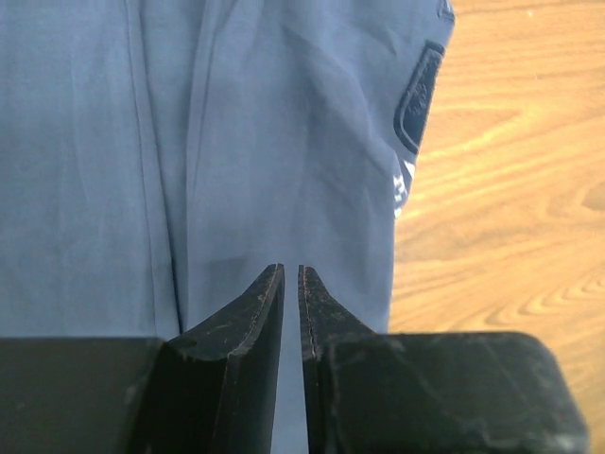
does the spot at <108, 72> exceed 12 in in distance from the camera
no
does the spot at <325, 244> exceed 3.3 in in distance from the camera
yes
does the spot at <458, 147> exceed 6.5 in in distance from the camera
yes
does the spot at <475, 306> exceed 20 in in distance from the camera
no
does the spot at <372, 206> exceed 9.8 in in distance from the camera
no
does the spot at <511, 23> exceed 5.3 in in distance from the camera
yes
